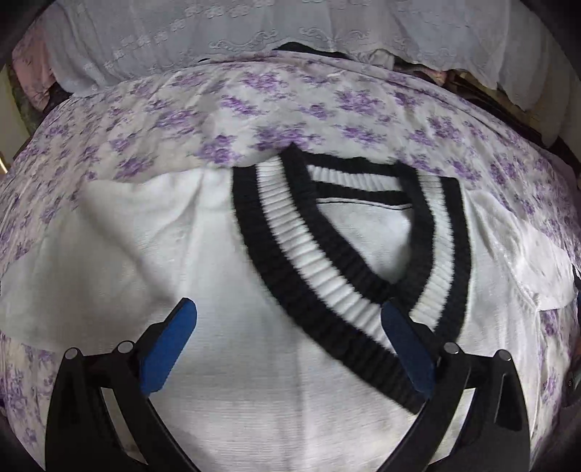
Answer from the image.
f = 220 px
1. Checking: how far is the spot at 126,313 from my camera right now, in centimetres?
11.0 centimetres
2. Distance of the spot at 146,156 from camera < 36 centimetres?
yes
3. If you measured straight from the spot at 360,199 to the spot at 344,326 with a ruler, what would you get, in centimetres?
10.7 centimetres
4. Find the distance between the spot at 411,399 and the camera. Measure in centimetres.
9.5 centimetres
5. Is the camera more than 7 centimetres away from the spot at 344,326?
yes
